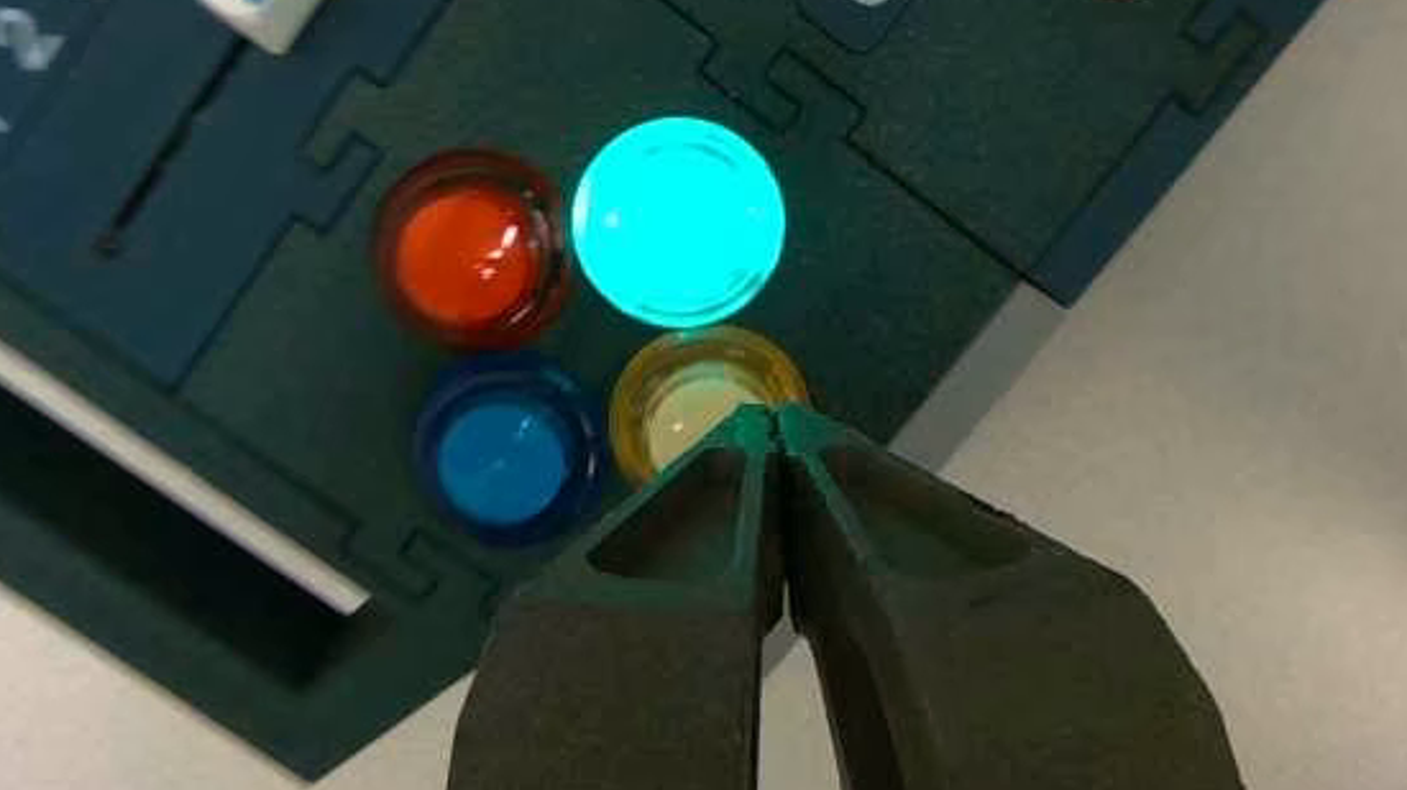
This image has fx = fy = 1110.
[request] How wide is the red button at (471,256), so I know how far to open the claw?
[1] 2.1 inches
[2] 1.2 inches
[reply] 2
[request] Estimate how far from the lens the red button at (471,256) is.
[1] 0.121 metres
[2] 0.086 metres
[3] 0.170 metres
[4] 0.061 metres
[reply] 3
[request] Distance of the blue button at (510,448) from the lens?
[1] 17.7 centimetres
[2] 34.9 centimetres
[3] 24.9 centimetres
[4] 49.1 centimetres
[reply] 1
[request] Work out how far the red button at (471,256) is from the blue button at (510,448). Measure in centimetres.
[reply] 3.2 centimetres
